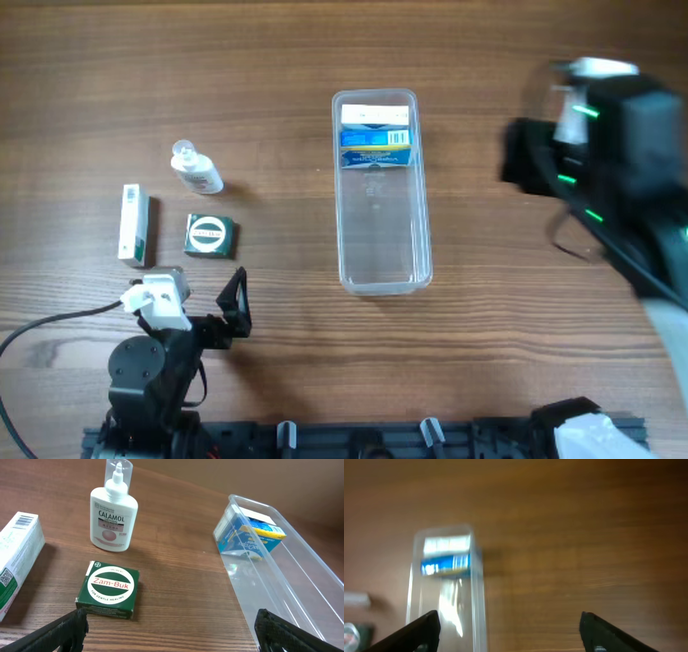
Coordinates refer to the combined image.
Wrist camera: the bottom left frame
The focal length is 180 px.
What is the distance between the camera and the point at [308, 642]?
The point at [308, 642] sits about 6.0 centimeters away.
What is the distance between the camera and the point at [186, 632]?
The point at [186, 632] sits about 23.7 centimeters away.
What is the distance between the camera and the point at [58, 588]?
The point at [58, 588] sits about 21.9 centimeters away.
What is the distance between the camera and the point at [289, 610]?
The point at [289, 610] sits about 21.1 centimeters away.
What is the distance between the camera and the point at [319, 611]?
The point at [319, 611] sits about 26.8 centimeters away.
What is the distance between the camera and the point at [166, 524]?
The point at [166, 524] sits about 38.9 centimeters away.
